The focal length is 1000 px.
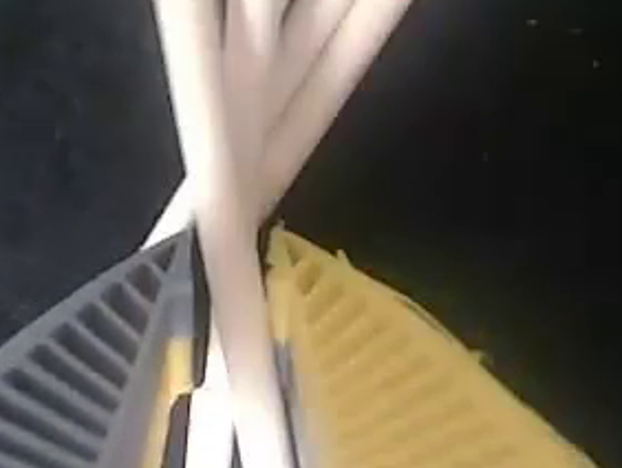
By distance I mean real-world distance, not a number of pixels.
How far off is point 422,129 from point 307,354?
0.03 metres

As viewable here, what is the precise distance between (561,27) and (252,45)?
0.04 meters

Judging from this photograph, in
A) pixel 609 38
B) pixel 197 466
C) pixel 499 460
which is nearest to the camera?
pixel 499 460

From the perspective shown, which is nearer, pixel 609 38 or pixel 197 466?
pixel 609 38

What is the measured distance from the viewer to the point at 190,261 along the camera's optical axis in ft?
0.40

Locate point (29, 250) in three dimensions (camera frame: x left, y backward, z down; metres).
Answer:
(0.038, -0.138, 0.002)

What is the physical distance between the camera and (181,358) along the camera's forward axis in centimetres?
11.6

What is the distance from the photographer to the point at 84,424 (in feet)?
0.32

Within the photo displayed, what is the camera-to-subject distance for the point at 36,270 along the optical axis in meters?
0.14

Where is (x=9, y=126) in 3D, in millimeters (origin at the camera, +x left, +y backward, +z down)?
(40, -132, -14)

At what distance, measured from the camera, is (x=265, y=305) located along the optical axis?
126 millimetres

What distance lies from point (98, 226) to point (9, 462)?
49mm

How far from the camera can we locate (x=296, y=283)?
0.12 m

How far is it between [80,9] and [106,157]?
0.064ft

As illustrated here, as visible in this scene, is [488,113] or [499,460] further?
[488,113]

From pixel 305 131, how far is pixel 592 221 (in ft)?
0.12

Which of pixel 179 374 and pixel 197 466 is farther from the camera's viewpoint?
pixel 197 466

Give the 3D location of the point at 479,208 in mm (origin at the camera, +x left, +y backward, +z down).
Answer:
(-21, -126, -3)

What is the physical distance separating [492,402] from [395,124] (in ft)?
0.13

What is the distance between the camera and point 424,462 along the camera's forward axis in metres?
0.09

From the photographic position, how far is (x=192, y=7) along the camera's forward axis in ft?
0.38

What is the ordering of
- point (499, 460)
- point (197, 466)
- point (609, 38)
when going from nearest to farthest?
point (499, 460), point (609, 38), point (197, 466)

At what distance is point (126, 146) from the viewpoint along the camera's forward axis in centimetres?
13.0
